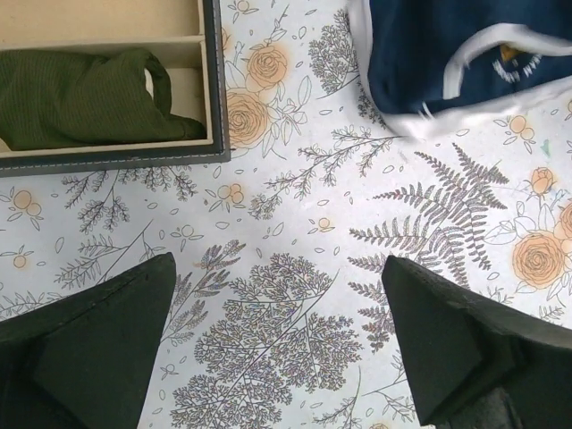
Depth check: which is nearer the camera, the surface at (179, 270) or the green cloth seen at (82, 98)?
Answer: The green cloth seen at (82, 98)
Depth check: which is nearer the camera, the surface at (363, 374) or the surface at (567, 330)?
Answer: The surface at (567, 330)
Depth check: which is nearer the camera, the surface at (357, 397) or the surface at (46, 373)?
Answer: The surface at (46, 373)
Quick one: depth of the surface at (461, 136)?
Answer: 27.2 centimetres
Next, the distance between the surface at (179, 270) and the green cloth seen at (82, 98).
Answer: 12.3 centimetres
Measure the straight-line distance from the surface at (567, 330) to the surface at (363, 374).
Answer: 21.2 centimetres
